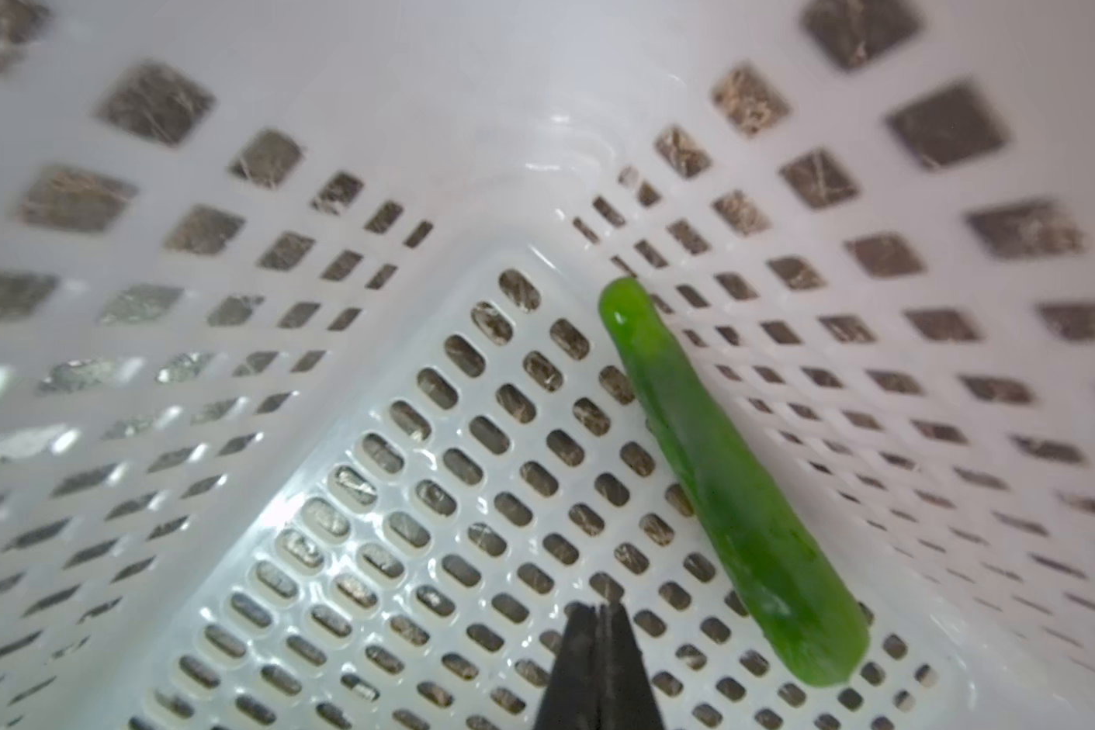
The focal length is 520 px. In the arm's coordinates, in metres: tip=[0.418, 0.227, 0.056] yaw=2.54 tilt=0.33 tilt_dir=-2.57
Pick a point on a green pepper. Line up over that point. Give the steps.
Green pepper: at (794, 593)
Going straight down, the gripper lands at: (568, 515)
Offset right in the image ≈ 0.051 m
Offset up in the image ≈ -0.010 m
Image right, in the arm's axes = (cos(yaw), sin(yaw)) = (cos(2.54), sin(2.54)) = (-0.824, 0.566)
Image up, in the arm's axes = (-sin(yaw), cos(yaw)) = (-0.566, -0.824)
Move = offset right · image right + offset up · image up = 0.051 · (-0.824, 0.566) + (-0.010) · (-0.566, -0.824) = (-0.036, 0.037) m
Goal = tip + move = (0.418, 0.227) + (-0.036, 0.037) = (0.382, 0.264) m
Length of the move = √((-0.036)² + 0.037²) = 0.052 m
Lined up before the move (within 0.02 m)? 0.052 ≥ 0.02, so no
